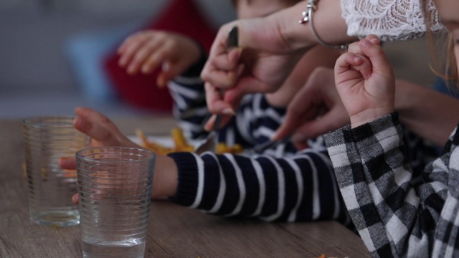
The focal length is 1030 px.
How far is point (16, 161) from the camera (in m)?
1.29
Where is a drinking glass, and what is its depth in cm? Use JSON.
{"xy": [48, 170], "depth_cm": 107.1}
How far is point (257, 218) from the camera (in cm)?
110.9
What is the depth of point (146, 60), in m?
1.52
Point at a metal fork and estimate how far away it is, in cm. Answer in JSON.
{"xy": [214, 131], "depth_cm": 129.9}
